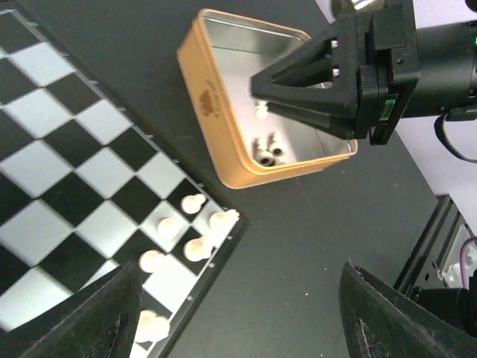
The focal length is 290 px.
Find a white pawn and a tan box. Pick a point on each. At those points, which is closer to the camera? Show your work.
White pawn: at (191, 204), depth ~ 25.1 cm
Tan box: at (226, 48), depth ~ 36.9 cm
Comparison: 25.1 < 36.9
Closer: white pawn
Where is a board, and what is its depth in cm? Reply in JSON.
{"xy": [90, 183], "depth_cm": 21.9}
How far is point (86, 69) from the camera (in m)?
0.249
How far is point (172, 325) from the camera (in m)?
0.216
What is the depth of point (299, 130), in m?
0.400
